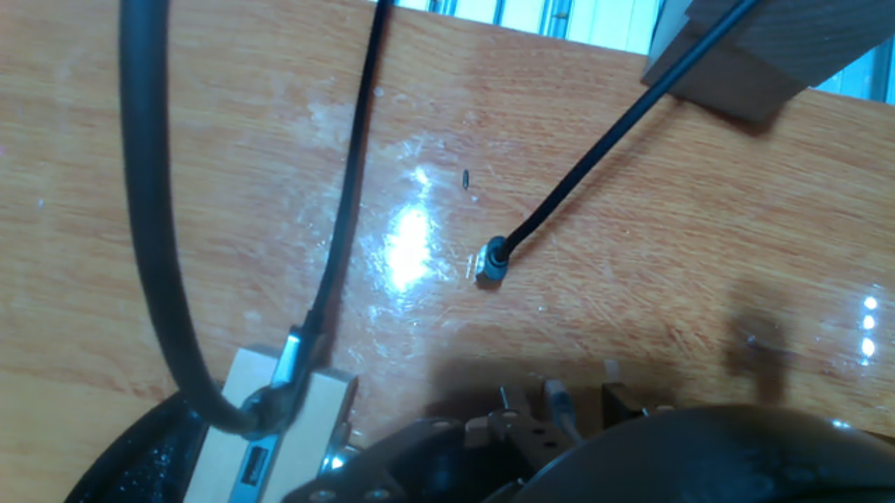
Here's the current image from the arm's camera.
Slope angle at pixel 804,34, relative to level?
88°.
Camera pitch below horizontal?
84°.
